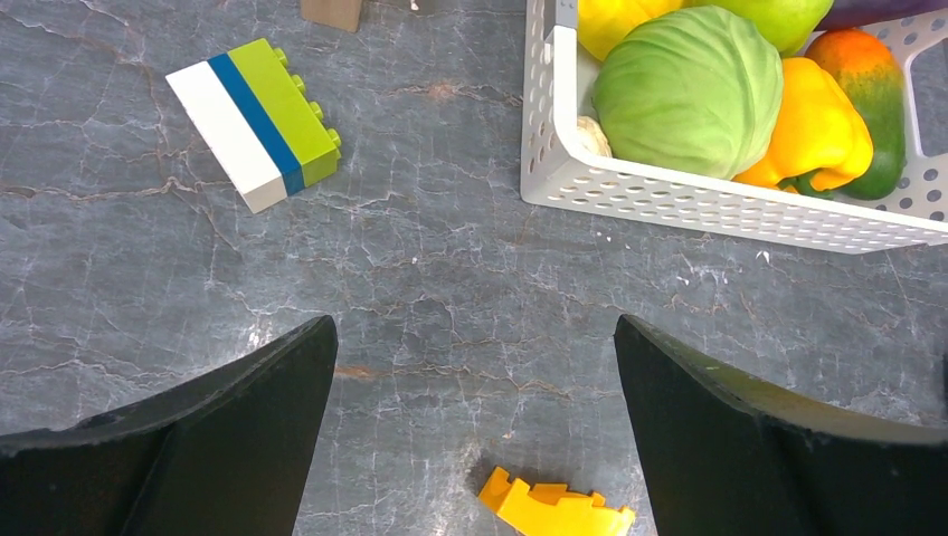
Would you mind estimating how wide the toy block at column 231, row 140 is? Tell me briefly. roughly 0.8 inches
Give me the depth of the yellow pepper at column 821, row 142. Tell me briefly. About 10.5 inches from the camera.
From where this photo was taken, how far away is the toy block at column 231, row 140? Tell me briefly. Estimated at 8.5 inches.
